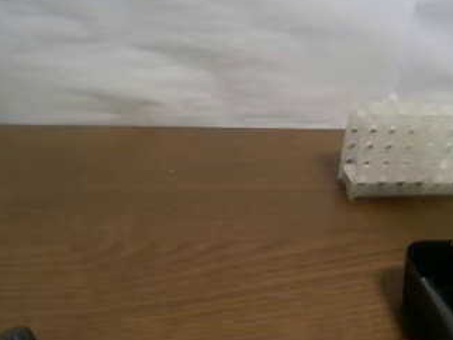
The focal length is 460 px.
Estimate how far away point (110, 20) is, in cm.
55.2
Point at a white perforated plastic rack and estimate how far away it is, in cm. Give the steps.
Position in the image: (422, 149)
Edges: (429, 106), (429, 194)
Size in the image = 194 − 106 = 88 px
Real size ≈ 9.7 cm
Distance from the camera = focal length × real size ÷ size in the image = 460 × 9.7 ÷ 88 = 50.7 cm
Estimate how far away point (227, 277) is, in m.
0.370
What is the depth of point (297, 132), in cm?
63.4
